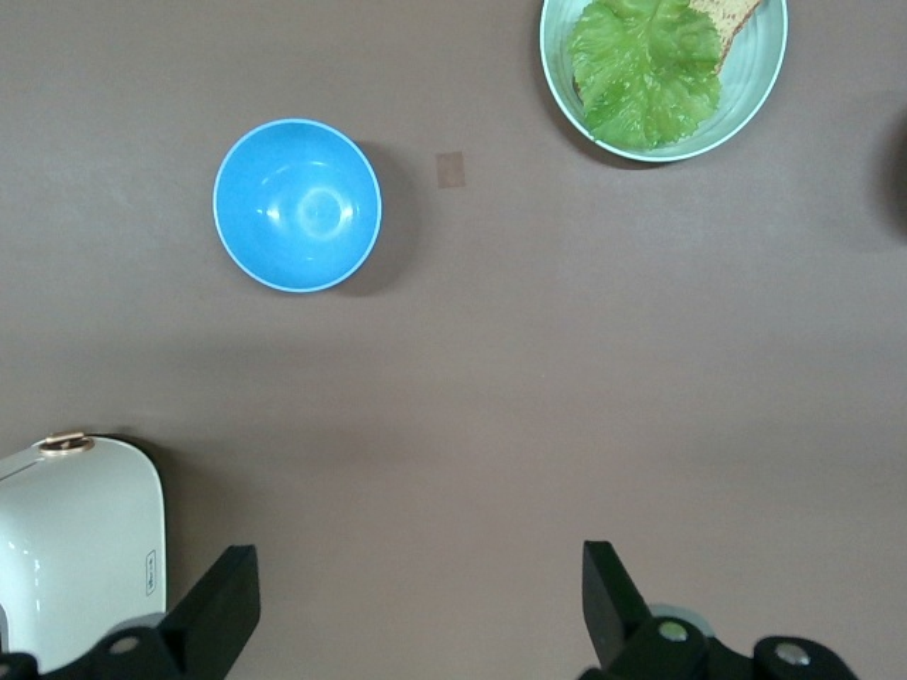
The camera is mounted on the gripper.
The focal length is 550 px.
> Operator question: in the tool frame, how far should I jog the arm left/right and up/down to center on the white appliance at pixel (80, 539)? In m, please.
0.274 m to the left, 0.104 m down
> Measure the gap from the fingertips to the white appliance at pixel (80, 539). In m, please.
0.377 m
